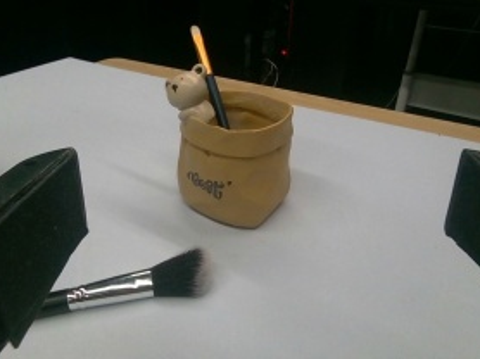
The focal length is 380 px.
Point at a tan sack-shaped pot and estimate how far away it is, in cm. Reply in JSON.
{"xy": [233, 161], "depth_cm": 23.7}
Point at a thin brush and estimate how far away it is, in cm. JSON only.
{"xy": [214, 99], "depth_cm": 26.2}
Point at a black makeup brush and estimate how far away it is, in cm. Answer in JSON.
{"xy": [176, 278], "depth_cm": 21.0}
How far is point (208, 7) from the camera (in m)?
1.468
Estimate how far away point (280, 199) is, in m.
0.273
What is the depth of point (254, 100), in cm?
28.5
